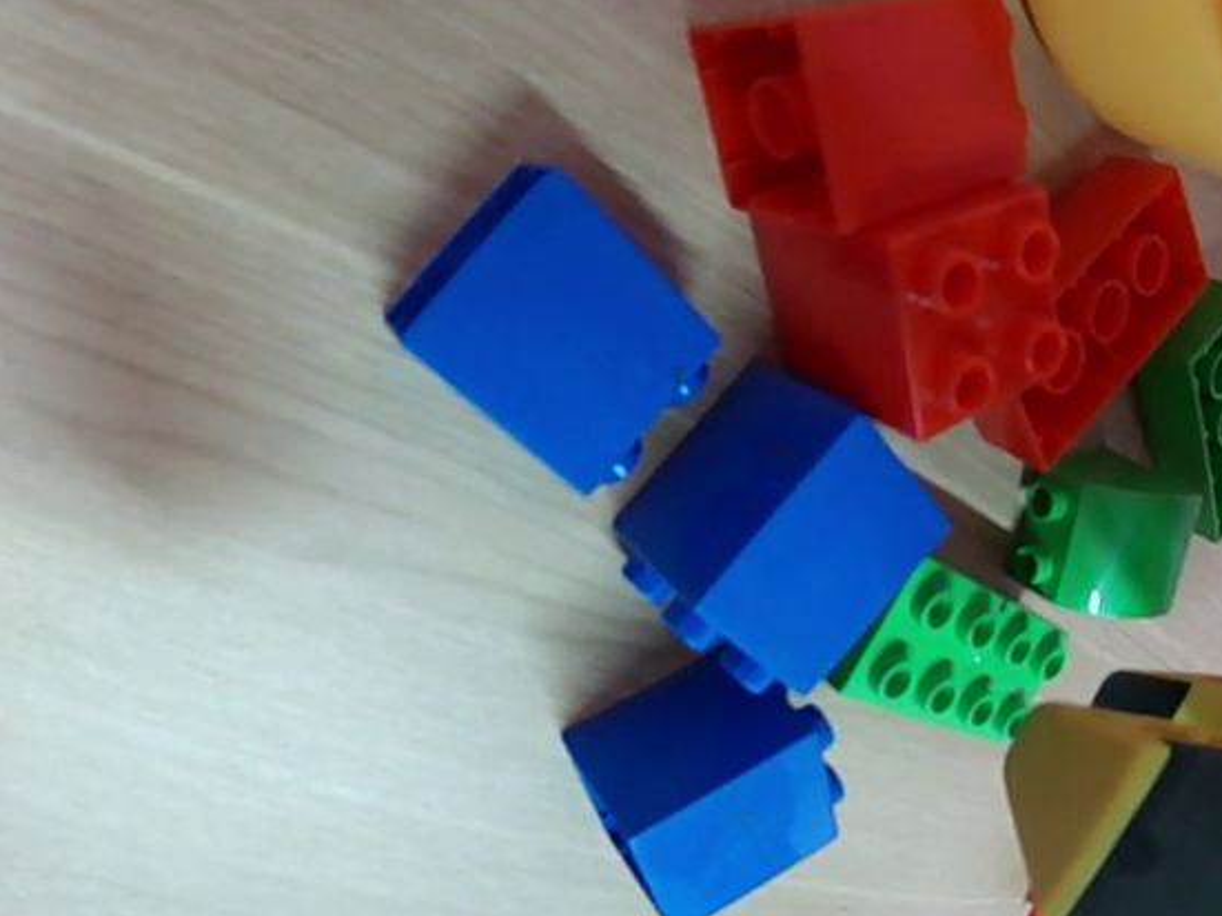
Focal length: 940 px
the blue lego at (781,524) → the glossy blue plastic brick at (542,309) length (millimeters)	46
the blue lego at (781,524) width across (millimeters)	44
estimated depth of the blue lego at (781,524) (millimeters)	137
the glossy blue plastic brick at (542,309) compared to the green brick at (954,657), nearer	glossy blue plastic brick
